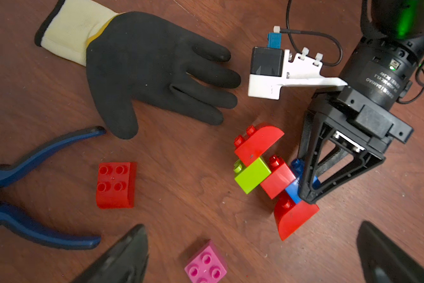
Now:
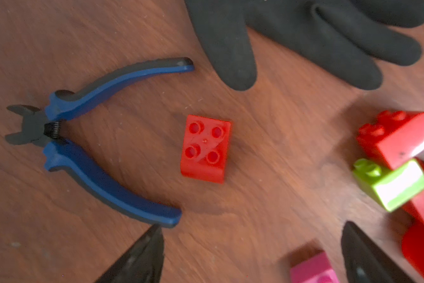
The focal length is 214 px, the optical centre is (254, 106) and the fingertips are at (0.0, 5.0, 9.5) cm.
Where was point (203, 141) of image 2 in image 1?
[111, 178]
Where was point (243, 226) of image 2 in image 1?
[150, 237]
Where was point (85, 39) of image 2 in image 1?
[21, 126]
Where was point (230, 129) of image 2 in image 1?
[132, 166]
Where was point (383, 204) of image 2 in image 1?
[243, 190]
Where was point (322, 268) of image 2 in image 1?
[204, 249]
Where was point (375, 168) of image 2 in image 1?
[239, 166]
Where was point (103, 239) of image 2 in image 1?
[34, 280]
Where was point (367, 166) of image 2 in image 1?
[235, 165]
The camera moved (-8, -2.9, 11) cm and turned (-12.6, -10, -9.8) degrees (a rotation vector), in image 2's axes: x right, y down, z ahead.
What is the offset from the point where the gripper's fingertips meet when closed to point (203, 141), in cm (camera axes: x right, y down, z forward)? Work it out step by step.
Same point in image 1: (111, 178)
Lens distortion: small
Without the rotation = (111, 178) rotated by (12.6, 10, 9.8) degrees = (159, 106)
Disparity in x = 159 - 203 = -44 px
Pixels from centre = 159 - 254 = -95 px
Depth = (focal length * move right - pixels from centre * move ahead) / disparity = (214 * (-8) - (-95) * 11) / (-44) = (-1712 - (-1045)) / (-44) = -667 / (-44) = 15.2 cm
Right of the camera ≈ -3.7 cm
Down from the camera ≈ 2.3 cm
Offset = (right, down, depth) - fingertips = (-3.7, 2.3, 15.2) - (0.0, 5.0, 9.5) = (-3.7, -2.7, 5.7) cm
Is that point where the fingertips would close? no
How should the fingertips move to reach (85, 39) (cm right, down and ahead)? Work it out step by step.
Same point in image 1: (21, 126)
Lens distortion: small
Without the rotation = (21, 126) rotated by (12.6, 10, 9.8) degrees = (90, 47)
Disparity in y = 47 - 39 = 8 px, too small to triangulate
Depth by eye ≈ 17.6 cm
Right of the camera ≈ -14.0 cm
Down from the camera ≈ -5.2 cm
Offset = (right, down, depth) - fingertips = (-14.0, -5.2, 17.6) - (0.0, 5.0, 9.5) = (-14.0, -10.2, 8.1) cm
Is that point where the fingertips would close? no
